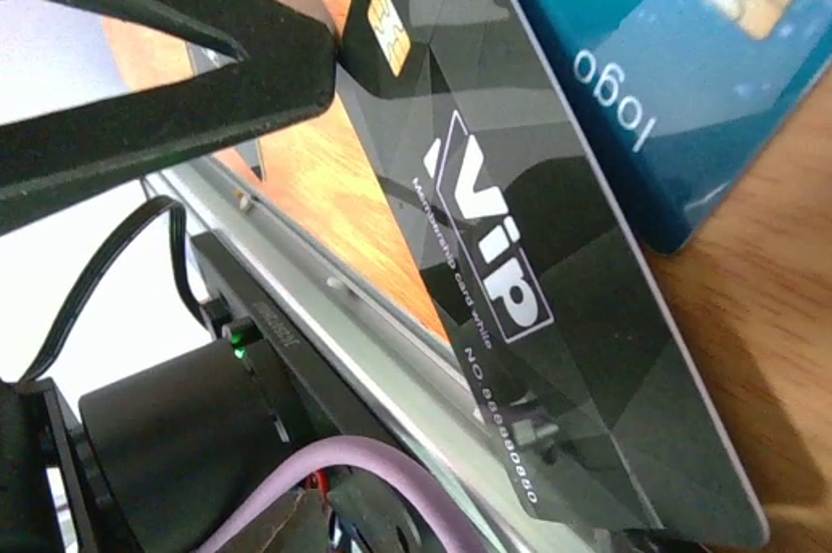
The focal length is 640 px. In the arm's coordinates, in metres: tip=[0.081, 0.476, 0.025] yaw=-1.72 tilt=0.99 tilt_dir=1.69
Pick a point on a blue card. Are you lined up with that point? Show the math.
Blue card: pixel (686, 32)
Spot straight below the gripper: (534, 481)
Gap right in the picture: about 0.010 m
Gap up in the picture: about 0.071 m
Picture right, in the arm's axes = (cos(yaw), sin(yaw)) = (cos(-1.72), sin(-1.72)) = (-0.149, -0.989)
Picture up, in the arm's axes = (-sin(yaw), cos(yaw)) = (0.989, -0.149)
Move = gap right * picture right + gap up * picture up = 0.010 * (-0.149, -0.989) + 0.071 * (0.989, -0.149) = (0.069, -0.020) m
Target = tip + move = (0.081, 0.476) + (0.069, -0.020) = (0.150, 0.456) m
Distance to move = sqrt(0.069^2 + (-0.020)^2) = 0.072 m
Lined up (within 0.02 m)? 0.072 >= 0.02, so no
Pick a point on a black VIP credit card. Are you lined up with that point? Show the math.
Black VIP credit card: pixel (597, 410)
Spot straight below the gripper: (534, 481)
Gap right in the picture: about 0.009 m
Gap up in the picture: about 0.026 m
Picture right, in the arm's axes = (cos(yaw), sin(yaw)) = (cos(-1.72), sin(-1.72)) = (-0.149, -0.989)
Picture up, in the arm's axes = (-sin(yaw), cos(yaw)) = (0.989, -0.149)
Move = gap right * picture right + gap up * picture up = 0.009 * (-0.149, -0.989) + 0.026 * (0.989, -0.149) = (0.024, -0.013) m
Target = tip + move = (0.081, 0.476) + (0.024, -0.013) = (0.105, 0.463) m
Distance to move = sqrt(0.024^2 + (-0.013)^2) = 0.027 m
Lined up (within 0.02 m)? 0.027 >= 0.02, so no
